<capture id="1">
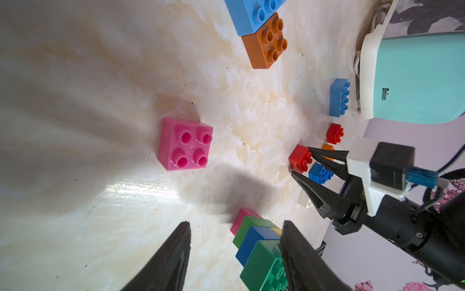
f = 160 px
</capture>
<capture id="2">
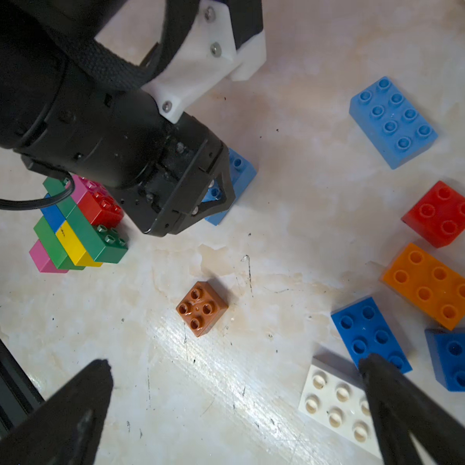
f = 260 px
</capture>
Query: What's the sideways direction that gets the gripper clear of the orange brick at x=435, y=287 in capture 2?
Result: Left.
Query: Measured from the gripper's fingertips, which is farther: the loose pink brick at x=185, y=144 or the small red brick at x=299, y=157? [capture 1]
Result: The small red brick.
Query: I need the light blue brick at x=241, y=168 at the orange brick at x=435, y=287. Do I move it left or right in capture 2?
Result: Right.
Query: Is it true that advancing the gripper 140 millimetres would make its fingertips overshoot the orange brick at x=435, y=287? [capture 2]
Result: Yes.
